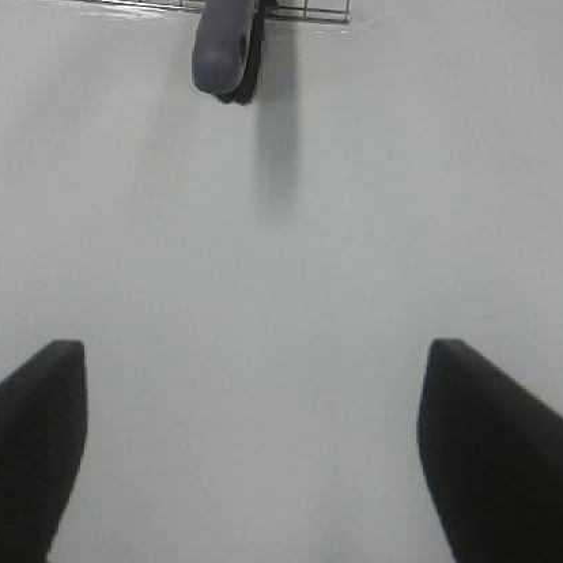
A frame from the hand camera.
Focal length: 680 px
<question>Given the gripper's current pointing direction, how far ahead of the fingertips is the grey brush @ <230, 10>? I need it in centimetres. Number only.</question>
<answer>28.2</answer>
